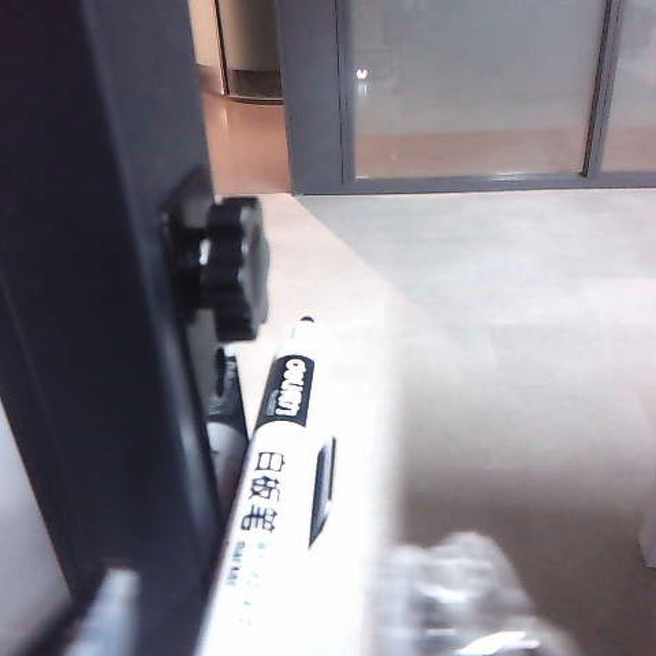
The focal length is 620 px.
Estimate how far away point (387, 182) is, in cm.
262.0
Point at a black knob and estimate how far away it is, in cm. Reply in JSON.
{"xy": [235, 246], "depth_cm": 9.0}
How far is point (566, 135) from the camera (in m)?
2.506
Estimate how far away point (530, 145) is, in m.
2.526
